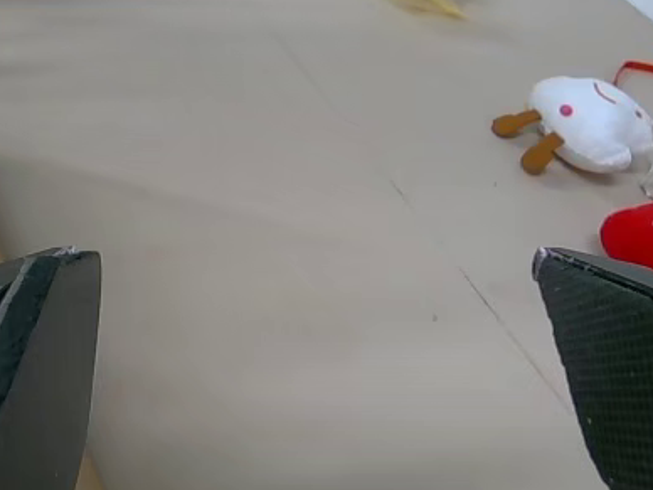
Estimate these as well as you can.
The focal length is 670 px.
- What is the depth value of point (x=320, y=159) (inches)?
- 15.1 inches
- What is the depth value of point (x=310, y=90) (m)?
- 0.425 meters
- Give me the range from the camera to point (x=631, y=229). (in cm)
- 38.0 centimeters
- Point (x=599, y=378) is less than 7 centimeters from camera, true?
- no
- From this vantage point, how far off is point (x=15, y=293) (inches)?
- 2.8 inches
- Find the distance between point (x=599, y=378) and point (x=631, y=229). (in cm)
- 31.7 centimeters
